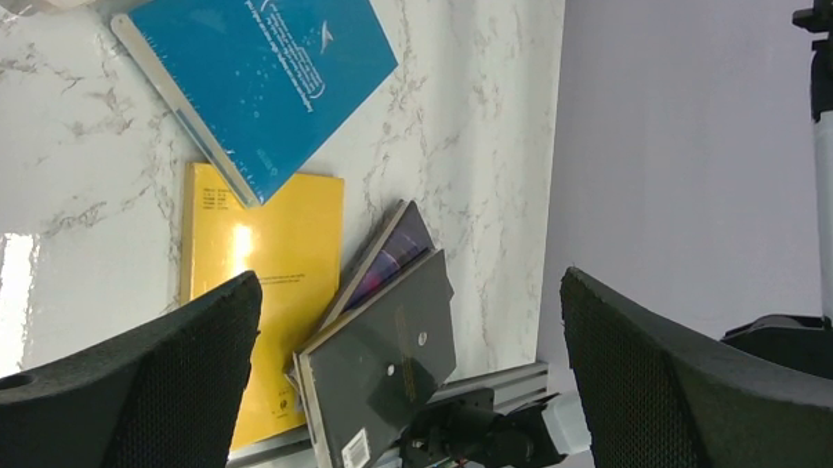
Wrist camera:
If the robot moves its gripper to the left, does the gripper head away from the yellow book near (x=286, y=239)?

no

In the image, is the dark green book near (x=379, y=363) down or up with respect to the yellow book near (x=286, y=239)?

down

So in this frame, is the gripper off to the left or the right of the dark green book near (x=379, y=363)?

right

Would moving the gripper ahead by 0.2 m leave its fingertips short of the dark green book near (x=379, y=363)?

no

